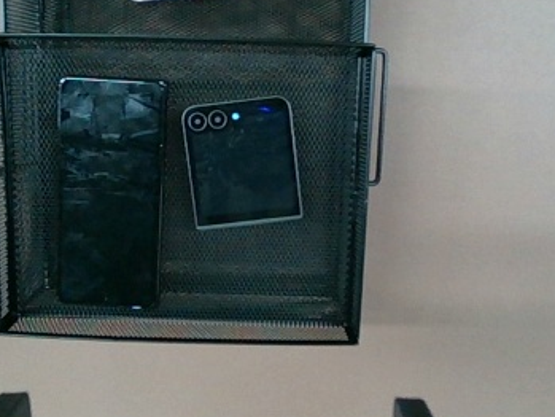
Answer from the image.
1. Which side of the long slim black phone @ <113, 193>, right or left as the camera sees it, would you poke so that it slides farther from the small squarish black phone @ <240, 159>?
right
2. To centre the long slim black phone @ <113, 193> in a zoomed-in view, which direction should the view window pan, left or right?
left
